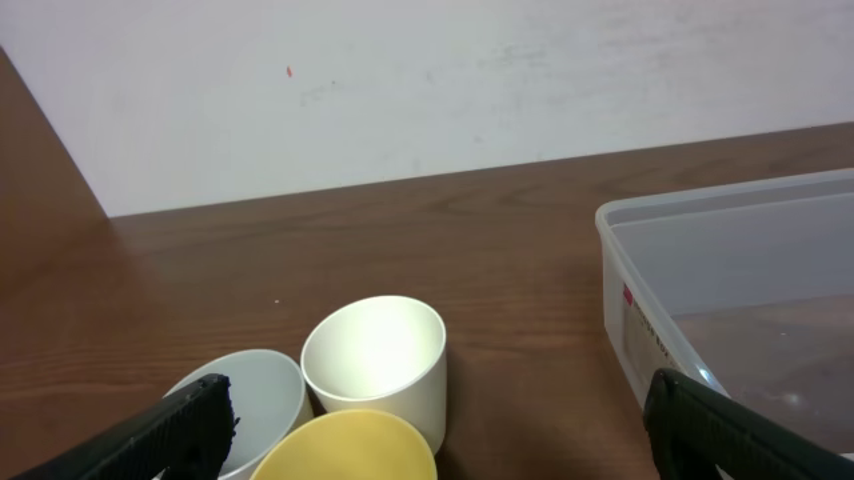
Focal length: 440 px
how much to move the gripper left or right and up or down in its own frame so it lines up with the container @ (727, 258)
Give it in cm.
21.0 right, 7.1 down

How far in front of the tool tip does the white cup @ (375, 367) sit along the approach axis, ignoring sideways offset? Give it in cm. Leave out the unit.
14.0

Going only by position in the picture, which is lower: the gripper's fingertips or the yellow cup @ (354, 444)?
the yellow cup @ (354, 444)

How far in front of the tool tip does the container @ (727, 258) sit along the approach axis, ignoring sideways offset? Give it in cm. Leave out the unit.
19.6

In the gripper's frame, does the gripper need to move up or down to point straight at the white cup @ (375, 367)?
down

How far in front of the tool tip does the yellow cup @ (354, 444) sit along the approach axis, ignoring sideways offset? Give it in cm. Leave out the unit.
6.0

